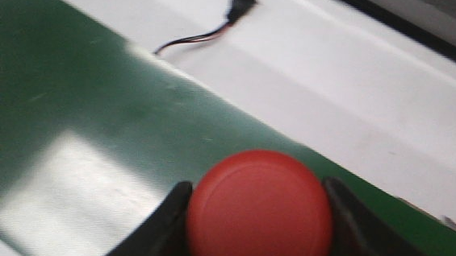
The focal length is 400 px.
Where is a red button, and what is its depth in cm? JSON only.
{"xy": [259, 216], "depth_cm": 9.2}
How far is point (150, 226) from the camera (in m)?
0.086
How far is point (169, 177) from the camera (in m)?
0.256
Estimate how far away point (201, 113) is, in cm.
27.4
